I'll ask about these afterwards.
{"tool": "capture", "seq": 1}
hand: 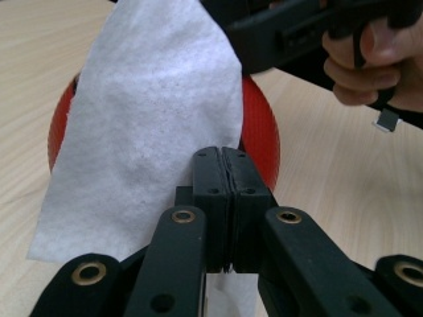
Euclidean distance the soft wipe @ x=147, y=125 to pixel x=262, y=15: 6.7cm
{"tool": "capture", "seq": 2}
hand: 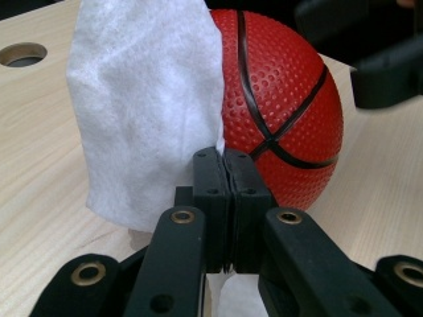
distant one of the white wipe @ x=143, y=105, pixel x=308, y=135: pixel x=308, y=135
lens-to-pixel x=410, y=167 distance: 25.9cm
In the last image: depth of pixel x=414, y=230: 21.6cm
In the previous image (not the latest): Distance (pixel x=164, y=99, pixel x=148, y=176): 3.5cm
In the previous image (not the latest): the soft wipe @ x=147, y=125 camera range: 12.4cm
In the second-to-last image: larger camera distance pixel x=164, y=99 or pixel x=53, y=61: pixel x=53, y=61
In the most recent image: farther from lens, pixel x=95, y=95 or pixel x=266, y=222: pixel x=95, y=95
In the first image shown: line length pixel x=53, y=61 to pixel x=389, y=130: 40.2cm
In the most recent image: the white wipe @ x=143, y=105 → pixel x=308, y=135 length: 7.8cm
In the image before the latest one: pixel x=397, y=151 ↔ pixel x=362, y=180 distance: 8.2cm
